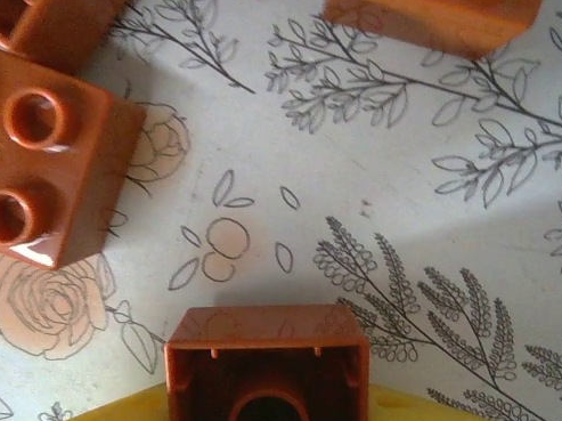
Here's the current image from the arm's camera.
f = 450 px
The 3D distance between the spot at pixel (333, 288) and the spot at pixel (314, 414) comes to 0.025 metres.
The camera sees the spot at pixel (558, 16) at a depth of 0.087 metres.
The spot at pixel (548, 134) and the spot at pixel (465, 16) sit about 0.033 metres from each other.
